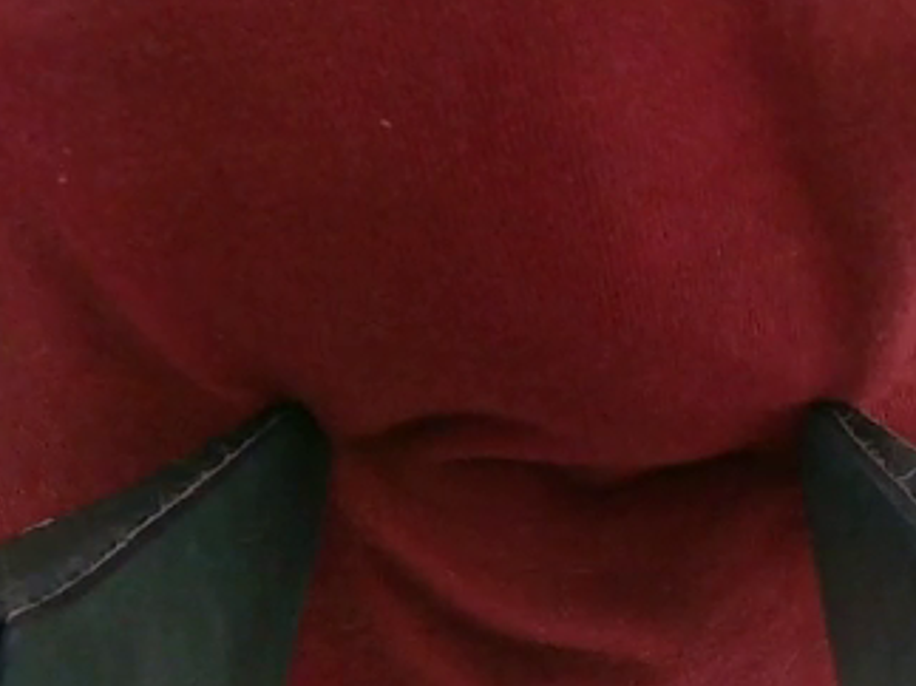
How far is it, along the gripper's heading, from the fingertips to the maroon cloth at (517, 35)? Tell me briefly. Estimated 14 mm.
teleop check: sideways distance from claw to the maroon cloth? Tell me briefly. About 4 mm left.
